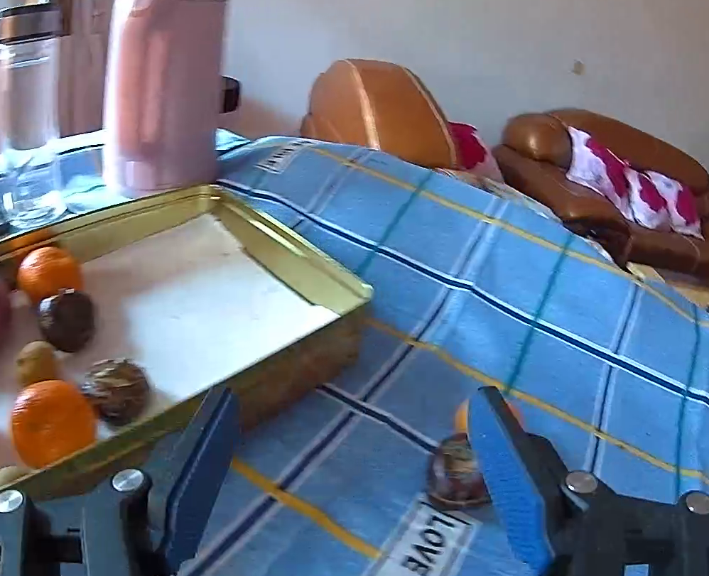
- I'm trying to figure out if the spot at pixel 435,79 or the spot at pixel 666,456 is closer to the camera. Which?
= spot at pixel 666,456
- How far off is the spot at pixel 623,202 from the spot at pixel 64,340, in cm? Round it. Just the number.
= 248
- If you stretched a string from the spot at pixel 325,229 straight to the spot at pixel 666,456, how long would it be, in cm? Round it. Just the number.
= 36
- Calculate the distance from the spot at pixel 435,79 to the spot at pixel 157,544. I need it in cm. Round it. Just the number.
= 263
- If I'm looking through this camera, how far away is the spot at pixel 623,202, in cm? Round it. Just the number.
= 202
